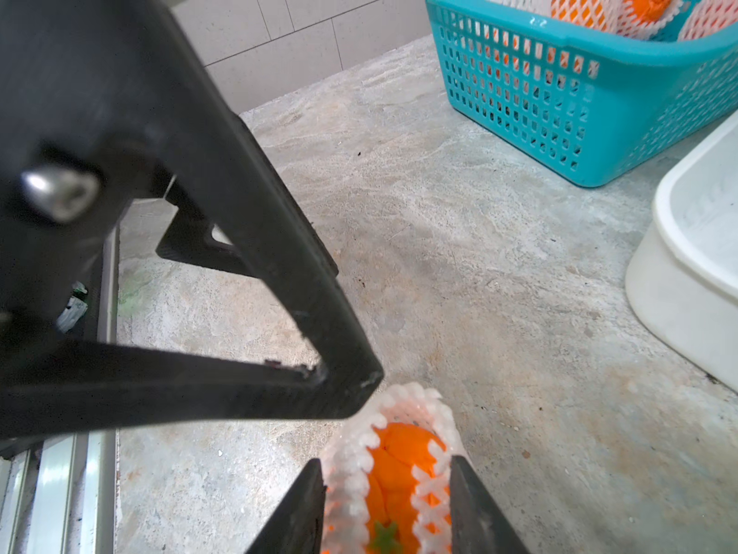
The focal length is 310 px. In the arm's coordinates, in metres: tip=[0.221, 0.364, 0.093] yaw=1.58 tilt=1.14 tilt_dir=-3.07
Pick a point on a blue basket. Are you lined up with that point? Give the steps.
Blue basket: pixel (591, 99)
Going straight down, the gripper lands at: (388, 477)
Offset right in the picture ~ 0.132 m
Offset up in the picture ~ 0.193 m
Picture right, in the arm's axes = (cos(yaw), sin(yaw)) = (cos(1.58), sin(1.58)) = (-0.009, 1.000)
Picture up, in the arm's axes = (-sin(yaw), cos(yaw)) = (-1.000, -0.009)
Move = offset right * picture right + offset up * picture up = 0.132 * (-0.009, 1.000) + 0.193 * (-1.000, -0.009) = (-0.194, 0.130) m
New position = tip + move = (0.221, 0.364) + (-0.194, 0.130) = (0.027, 0.494) m
Distance to move = sqrt((-0.194)**2 + 0.130**2) = 0.234 m
Lined up (within 0.02 m)? 0.234 >= 0.02, so no
